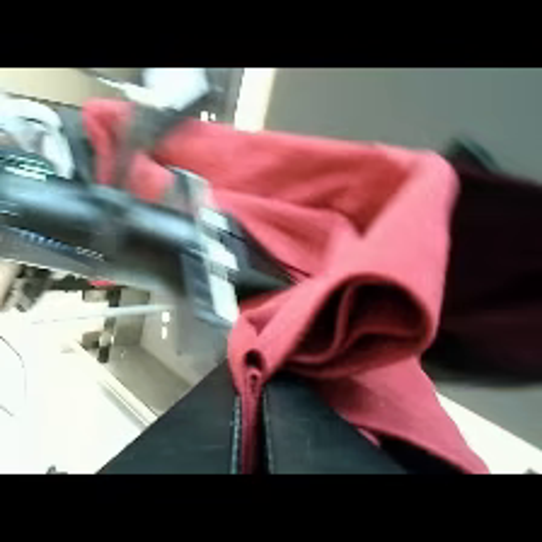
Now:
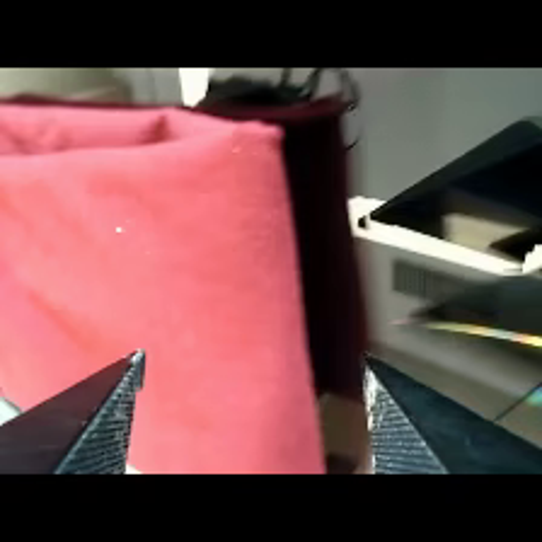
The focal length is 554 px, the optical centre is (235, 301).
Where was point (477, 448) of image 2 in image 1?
on the gripper
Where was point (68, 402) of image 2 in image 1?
on the gripper
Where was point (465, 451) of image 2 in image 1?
on the gripper
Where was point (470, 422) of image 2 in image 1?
on the gripper
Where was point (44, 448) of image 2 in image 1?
on the gripper
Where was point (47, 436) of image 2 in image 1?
on the gripper
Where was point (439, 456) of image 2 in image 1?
on the gripper
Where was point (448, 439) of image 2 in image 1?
on the gripper
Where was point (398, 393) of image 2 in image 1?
on the gripper
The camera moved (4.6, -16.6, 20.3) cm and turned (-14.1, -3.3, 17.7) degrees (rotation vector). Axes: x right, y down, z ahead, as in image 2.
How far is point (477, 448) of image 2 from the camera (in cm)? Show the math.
Match in image 1: it moves with the camera, so can't triangulate
Depth by eye ~ 10.7 cm
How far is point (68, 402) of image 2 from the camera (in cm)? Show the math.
Match in image 1: it moves with the camera, so can't triangulate
Depth by eye ~ 12.7 cm
